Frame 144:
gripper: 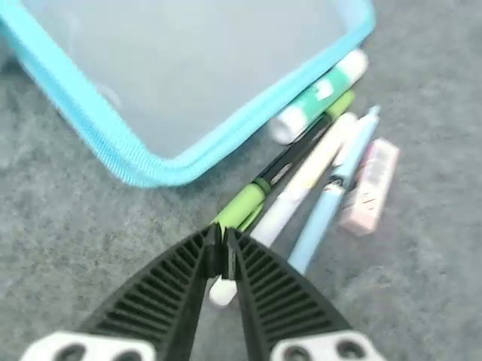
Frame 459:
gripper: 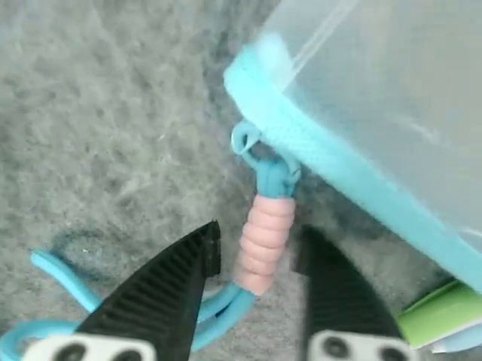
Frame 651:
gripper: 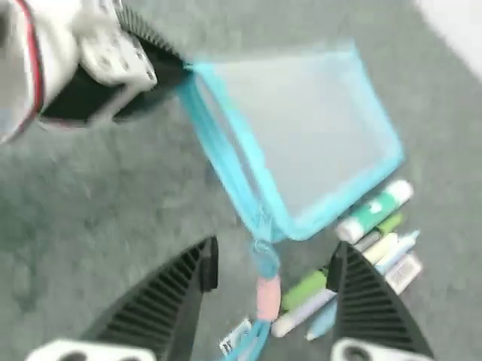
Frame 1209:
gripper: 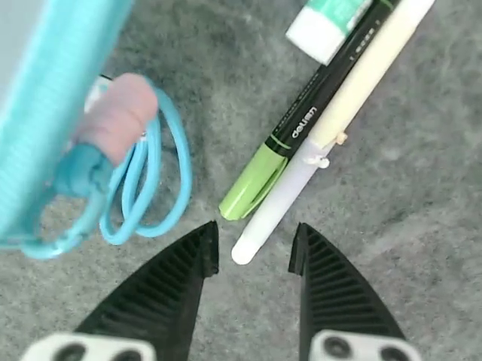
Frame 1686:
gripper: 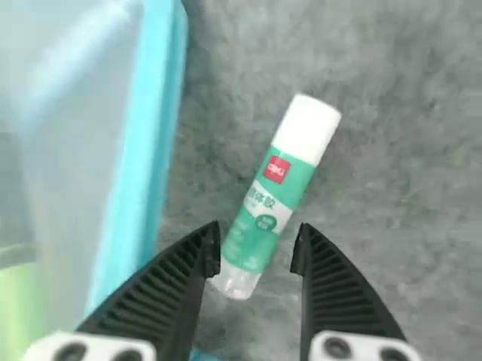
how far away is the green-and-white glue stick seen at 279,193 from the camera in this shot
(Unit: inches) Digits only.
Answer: 5.1
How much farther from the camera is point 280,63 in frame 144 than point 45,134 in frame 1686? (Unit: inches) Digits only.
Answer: 2.5
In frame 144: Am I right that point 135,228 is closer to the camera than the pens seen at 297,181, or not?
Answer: yes
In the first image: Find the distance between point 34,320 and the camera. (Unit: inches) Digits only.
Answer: 5.5
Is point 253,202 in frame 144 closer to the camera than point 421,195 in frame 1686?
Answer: no
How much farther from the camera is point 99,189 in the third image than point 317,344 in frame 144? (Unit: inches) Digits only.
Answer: 7.0
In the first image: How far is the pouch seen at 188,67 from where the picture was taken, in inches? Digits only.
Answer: 7.8
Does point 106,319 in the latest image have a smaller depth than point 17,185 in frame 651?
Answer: yes
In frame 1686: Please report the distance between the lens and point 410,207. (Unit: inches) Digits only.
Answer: 5.5
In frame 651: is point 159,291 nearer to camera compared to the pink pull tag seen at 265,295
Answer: yes
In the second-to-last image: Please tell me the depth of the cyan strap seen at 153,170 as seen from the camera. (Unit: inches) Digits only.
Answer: 6.0
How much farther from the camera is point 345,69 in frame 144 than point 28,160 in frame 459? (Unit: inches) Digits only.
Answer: 4.4
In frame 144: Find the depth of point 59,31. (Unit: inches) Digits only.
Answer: 7.2
